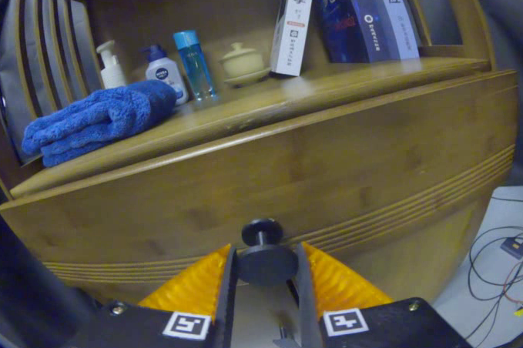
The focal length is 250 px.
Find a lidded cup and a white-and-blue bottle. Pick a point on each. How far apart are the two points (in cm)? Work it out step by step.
Lidded cup: pixel (243, 64), depth ≈ 37.6 cm
White-and-blue bottle: pixel (163, 70), depth ≈ 40.2 cm
Offset across the image ≈ 14.7 cm
Depth offset = 40.2 - 37.6 = 2.6 cm
Total distance = √(offset across the image² + depth offset²) = √(14.7² + 2.6²) = 14.9 cm
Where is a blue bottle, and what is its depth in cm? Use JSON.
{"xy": [194, 64], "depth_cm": 39.1}
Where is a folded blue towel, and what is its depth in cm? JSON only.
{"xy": [99, 118], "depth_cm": 20.1}
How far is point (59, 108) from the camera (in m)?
0.281
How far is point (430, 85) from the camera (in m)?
0.165
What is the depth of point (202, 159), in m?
0.160
